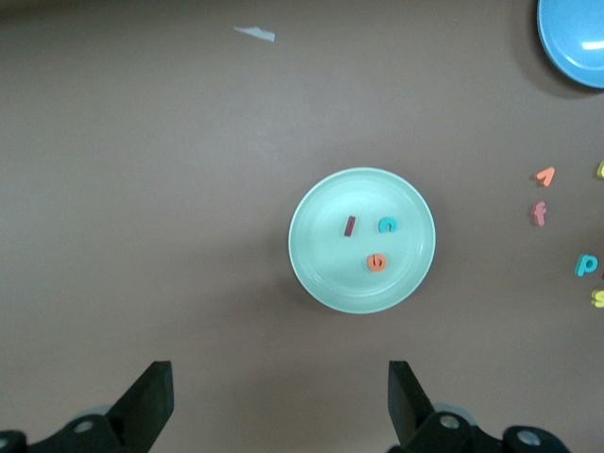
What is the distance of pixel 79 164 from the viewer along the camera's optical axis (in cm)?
48.3

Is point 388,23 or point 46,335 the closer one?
point 388,23

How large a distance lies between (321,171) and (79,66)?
0.339 metres

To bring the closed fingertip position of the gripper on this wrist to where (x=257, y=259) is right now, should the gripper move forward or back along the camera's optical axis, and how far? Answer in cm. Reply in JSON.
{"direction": "forward", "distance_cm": 34.5}

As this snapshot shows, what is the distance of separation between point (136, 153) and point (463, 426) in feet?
1.615

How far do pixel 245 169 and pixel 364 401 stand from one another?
383 millimetres

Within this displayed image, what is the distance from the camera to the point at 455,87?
1.592 ft

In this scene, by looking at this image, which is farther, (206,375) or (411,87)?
(206,375)

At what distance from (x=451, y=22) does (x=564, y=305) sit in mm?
434

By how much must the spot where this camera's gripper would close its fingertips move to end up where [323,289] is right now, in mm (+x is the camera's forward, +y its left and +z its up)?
(338, -35, -18)

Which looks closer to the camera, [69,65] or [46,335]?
[69,65]

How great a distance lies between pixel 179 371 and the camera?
20.86 inches

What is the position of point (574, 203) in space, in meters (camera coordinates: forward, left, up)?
(0.515, -0.383, 0.039)

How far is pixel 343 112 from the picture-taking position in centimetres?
48.5

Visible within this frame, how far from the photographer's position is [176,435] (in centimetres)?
54.5

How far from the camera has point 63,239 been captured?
49.6 centimetres

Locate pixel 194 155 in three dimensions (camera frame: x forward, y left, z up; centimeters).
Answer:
(48.6, 14.7, 10.0)

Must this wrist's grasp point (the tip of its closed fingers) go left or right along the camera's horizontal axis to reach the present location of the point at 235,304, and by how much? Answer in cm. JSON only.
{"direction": "left", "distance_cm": 8.8}

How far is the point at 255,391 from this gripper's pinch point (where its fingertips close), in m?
0.418

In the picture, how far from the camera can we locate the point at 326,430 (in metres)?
0.552

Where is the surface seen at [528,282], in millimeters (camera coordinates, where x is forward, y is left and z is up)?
(530, -327, -76)

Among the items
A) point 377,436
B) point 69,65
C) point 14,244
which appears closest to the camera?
point 69,65

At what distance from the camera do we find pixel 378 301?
507 mm

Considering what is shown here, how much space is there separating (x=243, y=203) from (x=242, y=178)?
0.033m

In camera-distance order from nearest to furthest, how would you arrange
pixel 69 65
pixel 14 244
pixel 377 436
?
pixel 69 65, pixel 14 244, pixel 377 436

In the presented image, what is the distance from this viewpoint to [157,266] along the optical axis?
506 millimetres

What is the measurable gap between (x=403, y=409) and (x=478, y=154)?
0.458 meters
